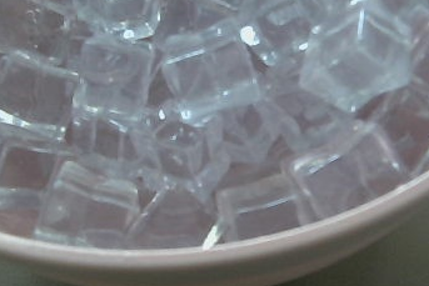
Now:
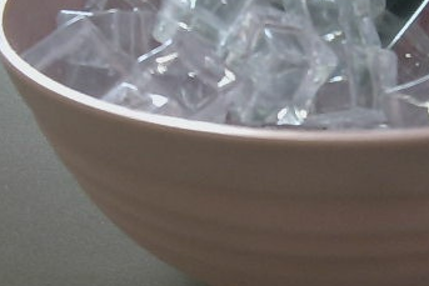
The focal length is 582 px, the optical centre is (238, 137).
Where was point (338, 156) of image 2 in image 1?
moved
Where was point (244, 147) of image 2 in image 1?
moved
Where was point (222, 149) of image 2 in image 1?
moved
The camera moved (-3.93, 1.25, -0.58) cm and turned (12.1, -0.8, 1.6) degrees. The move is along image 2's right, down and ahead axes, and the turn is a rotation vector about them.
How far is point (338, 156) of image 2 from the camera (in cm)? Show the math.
Match in image 1: it moved, so can't triangulate
Depth by eye ~ 10.2 cm
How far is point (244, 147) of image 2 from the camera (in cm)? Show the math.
Match in image 1: it moved, so can't triangulate
Depth by eye ~ 10.4 cm
